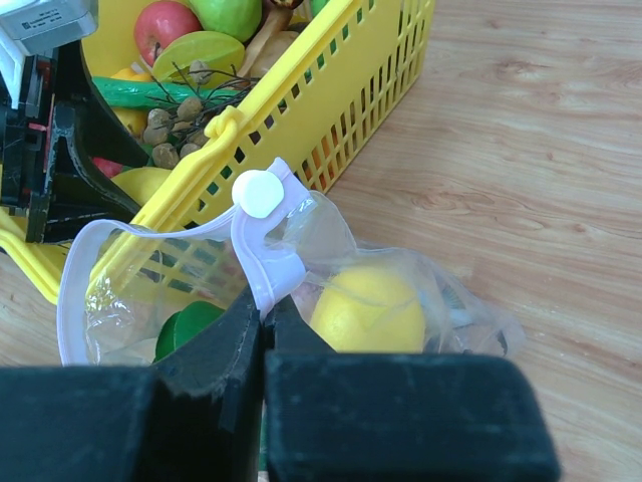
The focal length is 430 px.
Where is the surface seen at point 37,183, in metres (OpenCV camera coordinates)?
(-0.171, -0.035, 0.245)

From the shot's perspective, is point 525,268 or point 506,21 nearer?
point 525,268

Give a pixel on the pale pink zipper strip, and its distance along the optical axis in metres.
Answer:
[266,257], 0.128 metres

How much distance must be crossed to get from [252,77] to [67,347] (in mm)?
320

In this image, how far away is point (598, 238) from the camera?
0.431 meters

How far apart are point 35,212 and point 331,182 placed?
0.304 metres

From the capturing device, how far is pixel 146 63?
0.478 m

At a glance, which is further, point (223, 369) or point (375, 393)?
point (223, 369)

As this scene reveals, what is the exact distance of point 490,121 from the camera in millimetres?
499

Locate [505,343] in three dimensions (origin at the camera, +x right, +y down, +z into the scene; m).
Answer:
(0.168, 0.095, 0.410)

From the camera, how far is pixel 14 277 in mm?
558

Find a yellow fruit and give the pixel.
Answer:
(368, 306)

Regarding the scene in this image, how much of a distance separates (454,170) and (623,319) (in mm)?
208

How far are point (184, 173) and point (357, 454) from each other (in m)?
0.245

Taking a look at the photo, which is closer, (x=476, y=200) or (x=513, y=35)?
(x=476, y=200)

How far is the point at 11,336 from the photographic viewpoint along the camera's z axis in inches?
20.64

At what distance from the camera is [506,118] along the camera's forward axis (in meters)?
0.496

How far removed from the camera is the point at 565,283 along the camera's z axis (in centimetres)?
42.2

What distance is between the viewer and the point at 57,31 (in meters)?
0.210
